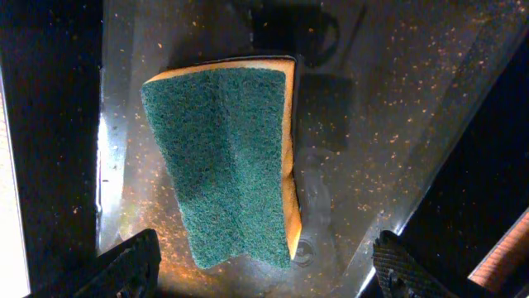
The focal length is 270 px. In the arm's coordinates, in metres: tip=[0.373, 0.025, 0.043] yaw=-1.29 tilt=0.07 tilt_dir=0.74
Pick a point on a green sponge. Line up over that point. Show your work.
Green sponge: pixel (223, 157)
Going straight down, the gripper lands at: (265, 210)
Gap right in the picture ≈ -0.017 m
Gap up in the picture ≈ 0.023 m
Picture right, in the arm's axes = (cos(yaw), sin(yaw)) = (cos(-1.29), sin(-1.29)) = (0.277, -0.961)
Picture up, in the arm's axes = (-sin(yaw), cos(yaw)) = (0.961, 0.277)
Move = gap right · picture right + gap up · picture up = -0.017 · (0.277, -0.961) + 0.023 · (0.961, 0.277) = (0.017, 0.023) m
Goal = tip + move = (0.373, 0.025) + (0.017, 0.023) = (0.390, 0.048) m
Length of the move = √(0.017² + 0.023²) = 0.029 m
Lined up already (within 0.02 m)? 0.029 ≥ 0.02, so no
